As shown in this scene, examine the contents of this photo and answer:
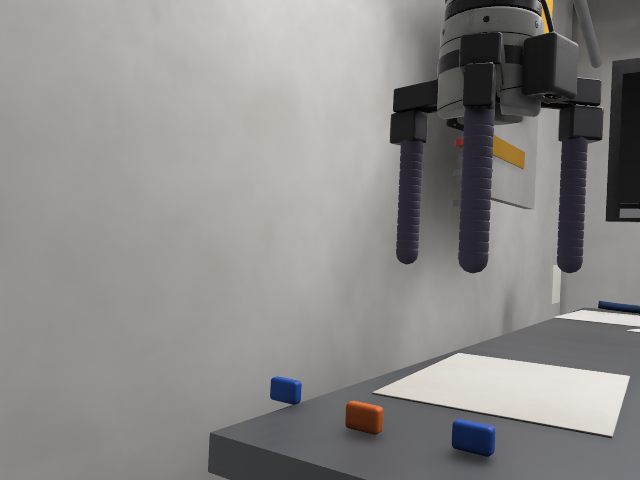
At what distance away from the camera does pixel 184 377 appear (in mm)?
1293

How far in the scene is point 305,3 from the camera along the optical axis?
161.2cm

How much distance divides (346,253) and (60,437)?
3.279 ft

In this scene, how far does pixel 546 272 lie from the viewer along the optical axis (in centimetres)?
393.9

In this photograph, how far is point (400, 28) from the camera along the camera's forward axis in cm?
208.0

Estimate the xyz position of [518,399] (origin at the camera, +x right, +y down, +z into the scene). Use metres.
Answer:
(0.328, 0.264, 0.980)

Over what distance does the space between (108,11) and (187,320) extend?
0.640 m

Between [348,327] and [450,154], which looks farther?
[450,154]

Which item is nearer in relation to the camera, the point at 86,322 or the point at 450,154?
the point at 86,322

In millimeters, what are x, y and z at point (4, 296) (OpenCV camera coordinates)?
(-512, 92, 962)

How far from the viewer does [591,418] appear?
2.905 feet

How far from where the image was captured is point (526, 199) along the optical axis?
250.1cm

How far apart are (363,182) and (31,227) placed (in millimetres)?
1115

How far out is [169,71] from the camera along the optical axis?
1229mm

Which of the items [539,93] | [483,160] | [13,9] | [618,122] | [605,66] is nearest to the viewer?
[483,160]

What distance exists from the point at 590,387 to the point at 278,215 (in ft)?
2.719

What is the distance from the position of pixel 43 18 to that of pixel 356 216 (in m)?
1.093

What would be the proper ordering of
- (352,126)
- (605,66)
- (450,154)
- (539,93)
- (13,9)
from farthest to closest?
(605,66) → (450,154) → (352,126) → (13,9) → (539,93)

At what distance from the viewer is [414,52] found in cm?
217.8

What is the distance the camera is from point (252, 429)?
2.538 ft

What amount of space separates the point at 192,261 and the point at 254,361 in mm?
338

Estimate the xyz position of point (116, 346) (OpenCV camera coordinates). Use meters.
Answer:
(-0.393, 0.206, 1.144)

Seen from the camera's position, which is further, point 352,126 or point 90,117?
point 352,126
